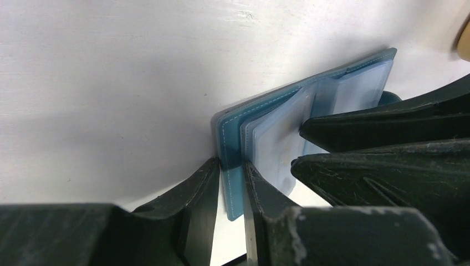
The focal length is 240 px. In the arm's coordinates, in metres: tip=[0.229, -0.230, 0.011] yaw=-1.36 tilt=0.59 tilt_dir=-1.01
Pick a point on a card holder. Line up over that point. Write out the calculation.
Card holder: at (229, 123)
Where the gripper would land: (230, 161)
Error right in the picture ≈ 0.000 m
Error up in the picture ≈ 0.030 m
Picture right, in the arm's axes = (cos(yaw), sin(yaw)) = (cos(-1.36), sin(-1.36)) = (0.209, -0.978)
Picture up, in the arm's axes = (-sin(yaw), cos(yaw)) = (0.978, 0.209)
Move = error right × picture right + error up × picture up = 0.000 × (0.209, -0.978) + 0.030 × (0.978, 0.209) = (0.029, 0.006) m
New position = tip + move = (0.229, -0.230) + (0.029, 0.006) = (0.258, -0.224) m
Distance to move = √(0.029² + 0.006²) = 0.030 m
Lined up to begin with (within 0.02 m)? 0.030 ≥ 0.02, so no
